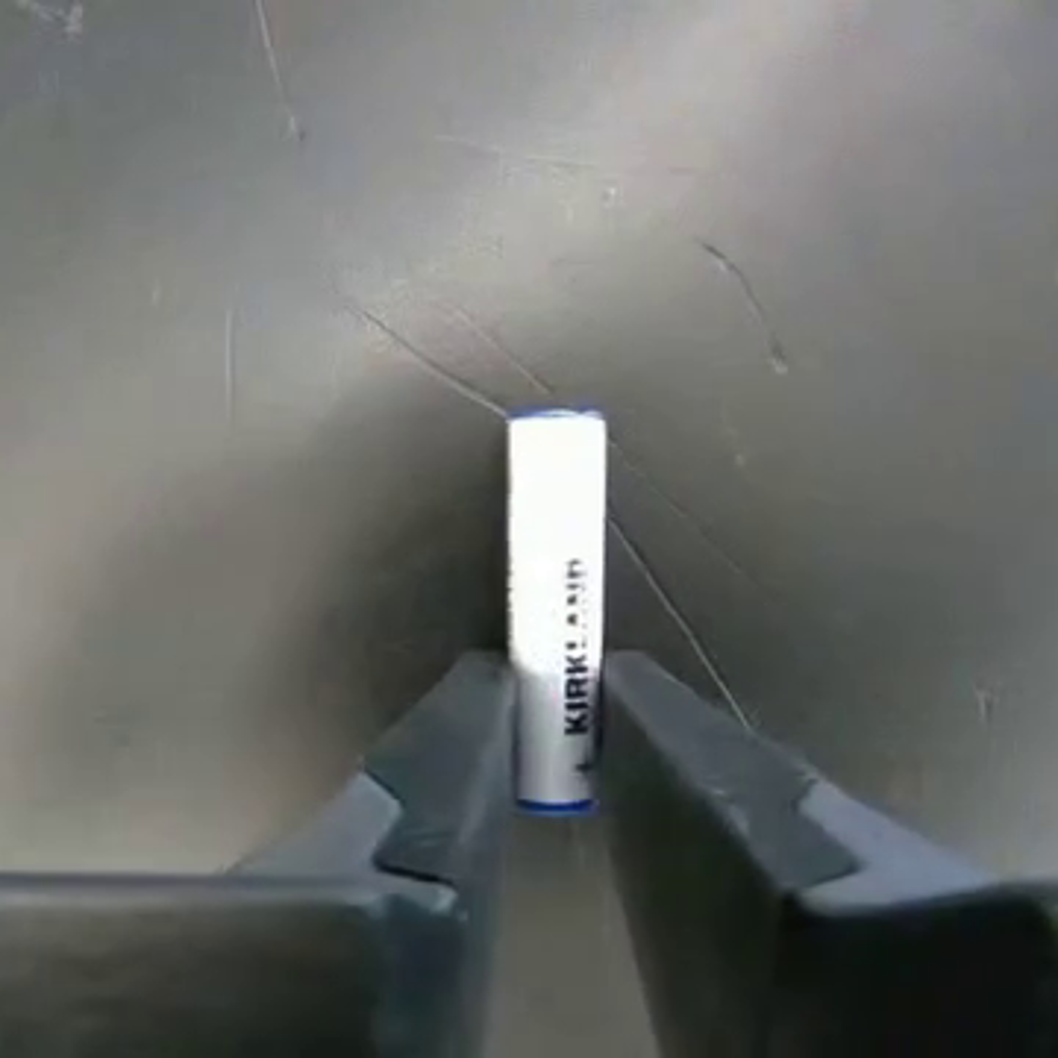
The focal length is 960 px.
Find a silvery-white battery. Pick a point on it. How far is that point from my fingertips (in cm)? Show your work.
Where the fingertips would meet: pixel (555, 705), depth ≈ 11.0 cm
Silvery-white battery: pixel (553, 589), depth ≈ 9.9 cm
Ahead = object depth − fingertip depth = 9.9 − 11.0 = -1.1 cm
Right of the fingertips ≈ -0.1 cm
Down from the fingertips ≈ -1.4 cm
Distance = √(ahead² + right² + down²) = √((-1.1)² + (-0.1)² + (-1.4)²) = 1.8 cm
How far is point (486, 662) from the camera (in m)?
0.100
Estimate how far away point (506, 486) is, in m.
0.102
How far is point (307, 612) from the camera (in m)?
0.102
